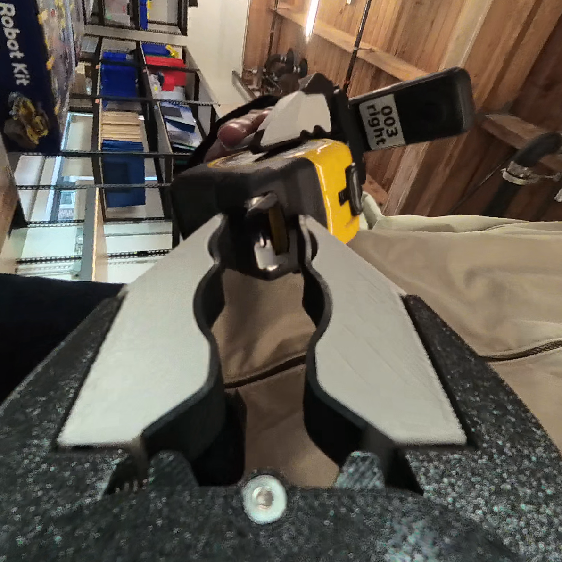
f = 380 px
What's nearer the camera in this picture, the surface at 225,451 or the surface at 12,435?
The surface at 12,435

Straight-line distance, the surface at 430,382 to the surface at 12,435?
74 millimetres

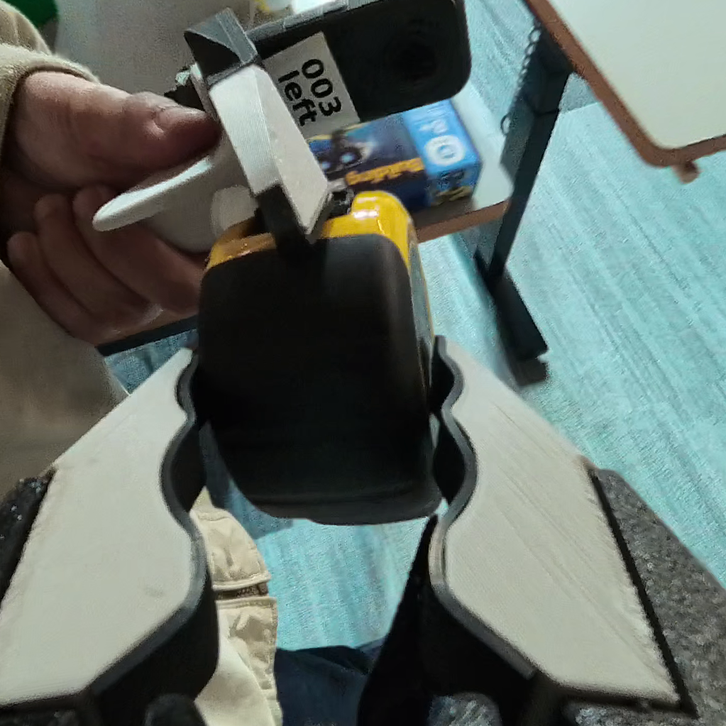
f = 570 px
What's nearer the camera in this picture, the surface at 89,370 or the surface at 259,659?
The surface at 89,370

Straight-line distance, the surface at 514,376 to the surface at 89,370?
1287 millimetres

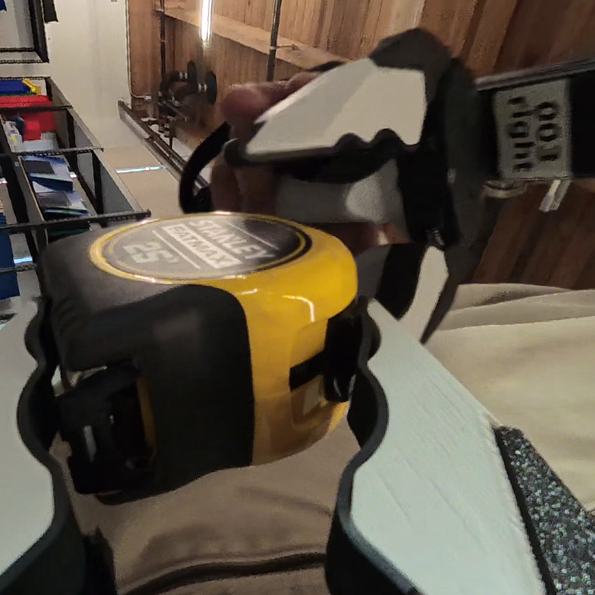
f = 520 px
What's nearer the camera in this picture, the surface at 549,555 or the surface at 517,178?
The surface at 549,555

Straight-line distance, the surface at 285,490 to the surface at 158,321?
173 millimetres

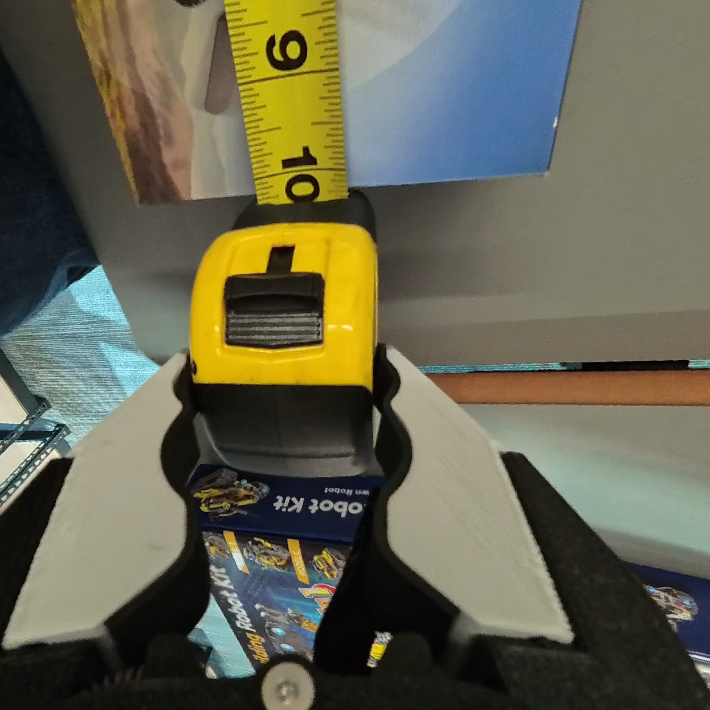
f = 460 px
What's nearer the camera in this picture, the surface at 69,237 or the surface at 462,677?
The surface at 462,677

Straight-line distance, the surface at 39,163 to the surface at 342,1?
201 millimetres

